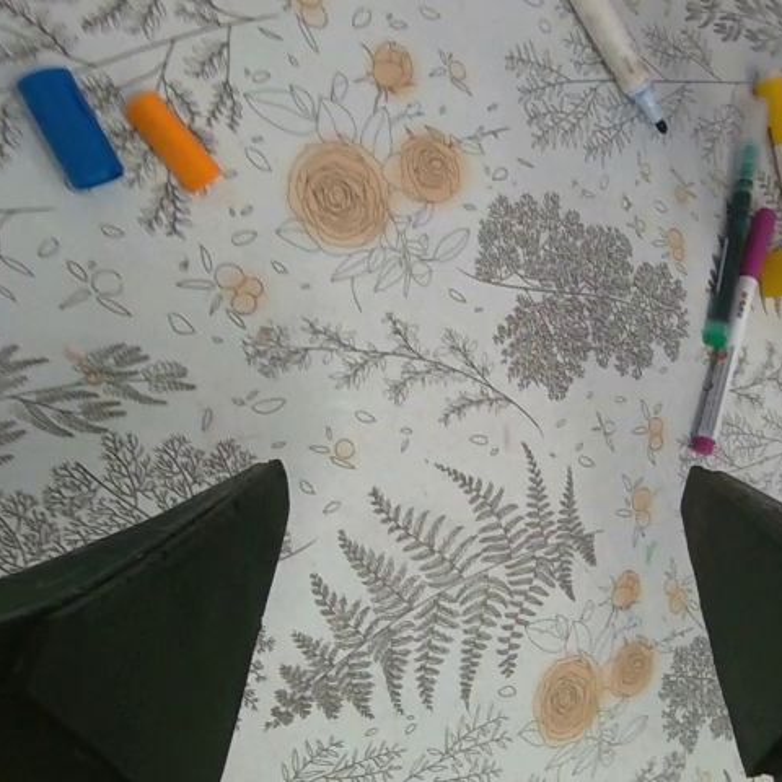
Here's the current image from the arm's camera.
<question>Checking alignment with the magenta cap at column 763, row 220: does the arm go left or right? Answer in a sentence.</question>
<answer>To reach the magenta cap at column 763, row 220, the hand has to go right.</answer>
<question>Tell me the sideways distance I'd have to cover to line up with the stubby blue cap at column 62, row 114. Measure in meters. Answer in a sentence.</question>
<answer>The lateral offset of the stubby blue cap at column 62, row 114 from the gripper fingertips is 0.120 m to the left.</answer>
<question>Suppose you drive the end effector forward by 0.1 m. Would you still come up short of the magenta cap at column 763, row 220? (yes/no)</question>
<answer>Yes</answer>
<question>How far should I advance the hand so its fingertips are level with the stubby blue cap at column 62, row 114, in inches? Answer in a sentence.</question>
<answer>Looking down the gripper's axis, the fingertips are behind the stubby blue cap at column 62, row 114 by 4.2 in.</answer>
